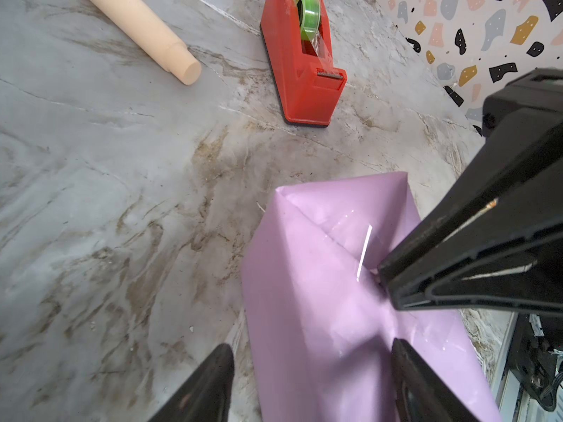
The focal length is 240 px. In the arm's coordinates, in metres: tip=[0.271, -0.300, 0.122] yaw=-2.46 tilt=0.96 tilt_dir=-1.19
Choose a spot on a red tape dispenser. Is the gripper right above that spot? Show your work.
Red tape dispenser: pixel (295, 22)
Spot straight below the gripper: (310, 359)
Error right in the picture ≈ -0.002 m
Error up in the picture ≈ 0.295 m
Picture right, in the arm's axes = (cos(yaw), sin(yaw)) = (cos(-2.46), sin(-2.46)) = (-0.777, -0.630)
Picture up, in the arm's axes = (-sin(yaw), cos(yaw)) = (0.630, -0.777)
Move = error right × picture right + error up × picture up = -0.002 × (-0.777, -0.630) + 0.295 × (0.630, -0.777) = (0.187, -0.228) m
New position = tip + move = (0.271, -0.300) + (0.187, -0.228) = (0.458, -0.528) m
Distance to move = √(0.187² + (-0.228)²) = 0.295 m
Lined up (within 0.02 m)? 0.295 ≥ 0.02, so no
